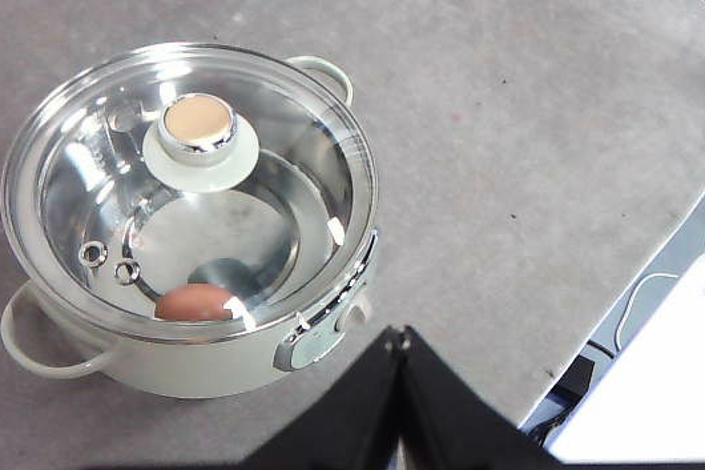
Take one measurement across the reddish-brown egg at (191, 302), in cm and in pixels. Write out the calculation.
Actual size ~ 4.7 cm
Endpoints: (156, 302), (225, 302)
Size in the image = 225 - 156 = 69 px
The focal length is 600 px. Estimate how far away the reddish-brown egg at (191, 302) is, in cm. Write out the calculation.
Depth = focal length * actual size / size in the image = 600 * 4.7 / 69 = 40.9 cm
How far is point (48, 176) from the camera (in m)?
0.401
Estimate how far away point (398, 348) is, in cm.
11.8
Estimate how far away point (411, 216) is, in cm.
59.1
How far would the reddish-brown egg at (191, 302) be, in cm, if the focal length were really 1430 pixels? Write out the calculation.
Depth = focal length * actual size / size in the image = 1430 * 4.7 / 69 = 97.4 cm
